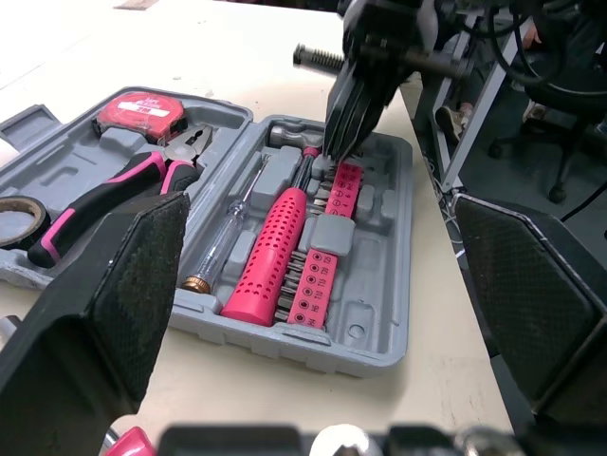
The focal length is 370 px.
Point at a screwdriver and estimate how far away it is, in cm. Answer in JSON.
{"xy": [213, 258], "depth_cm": 19.9}
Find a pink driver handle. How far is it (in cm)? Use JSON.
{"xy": [251, 303], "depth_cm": 17.0}
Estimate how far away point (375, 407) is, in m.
0.166
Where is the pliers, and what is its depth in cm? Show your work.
Pixel: (169, 168)
Endpoints: (28, 248), (208, 143)
Size in the image = sqrt((208 - 28)**2 + (248 - 143)**2) = 208 px
True size ~ 13.4 cm
Depth = focal length * true size / size in the image = 370 * 13.4 / 208 = 23.8 cm
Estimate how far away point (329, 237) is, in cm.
20.7
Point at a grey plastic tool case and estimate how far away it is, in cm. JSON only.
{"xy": [64, 161], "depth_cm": 25.7}
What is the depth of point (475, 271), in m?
0.088
